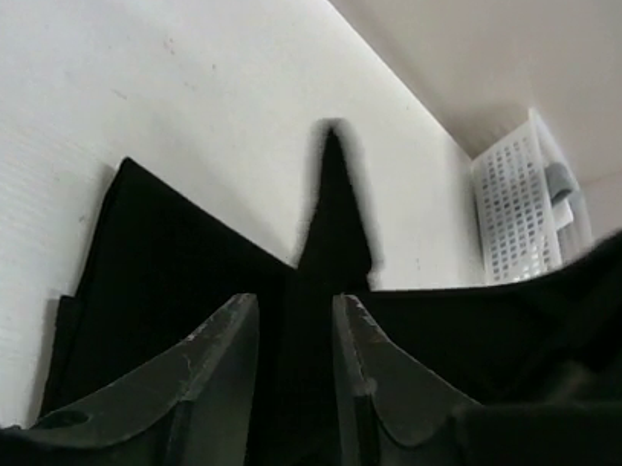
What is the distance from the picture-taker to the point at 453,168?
0.78 metres

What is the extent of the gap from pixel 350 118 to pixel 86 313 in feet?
1.19

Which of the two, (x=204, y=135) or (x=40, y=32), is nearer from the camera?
(x=40, y=32)

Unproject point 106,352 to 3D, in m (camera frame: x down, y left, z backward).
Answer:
(0.059, 0.101, -0.293)

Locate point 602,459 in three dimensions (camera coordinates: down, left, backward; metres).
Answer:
(0.012, -0.016, -0.031)

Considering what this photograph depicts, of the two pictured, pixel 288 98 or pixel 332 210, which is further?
pixel 288 98

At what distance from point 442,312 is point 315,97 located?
1.137 feet

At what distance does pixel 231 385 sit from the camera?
11.1 cm

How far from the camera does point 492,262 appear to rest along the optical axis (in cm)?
75.7

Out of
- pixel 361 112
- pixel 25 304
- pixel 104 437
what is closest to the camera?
pixel 104 437

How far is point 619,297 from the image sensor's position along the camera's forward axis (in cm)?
20.4

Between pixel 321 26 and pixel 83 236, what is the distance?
0.37 metres

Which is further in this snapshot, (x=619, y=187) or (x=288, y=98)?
(x=619, y=187)

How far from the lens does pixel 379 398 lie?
0.08 metres

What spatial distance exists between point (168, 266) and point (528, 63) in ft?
1.86

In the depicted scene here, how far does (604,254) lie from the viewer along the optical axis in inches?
8.30

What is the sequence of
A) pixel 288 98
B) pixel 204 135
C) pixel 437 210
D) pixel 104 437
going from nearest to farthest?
pixel 104 437 < pixel 204 135 < pixel 288 98 < pixel 437 210

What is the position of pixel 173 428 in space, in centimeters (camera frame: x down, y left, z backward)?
(2.3, 1.6, -7.0)

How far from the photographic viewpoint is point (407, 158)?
2.199 feet

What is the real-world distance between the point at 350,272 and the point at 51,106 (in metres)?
0.18

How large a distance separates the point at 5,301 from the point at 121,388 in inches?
8.16

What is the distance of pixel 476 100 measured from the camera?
78.9 cm

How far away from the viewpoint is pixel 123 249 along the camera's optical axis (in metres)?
0.32
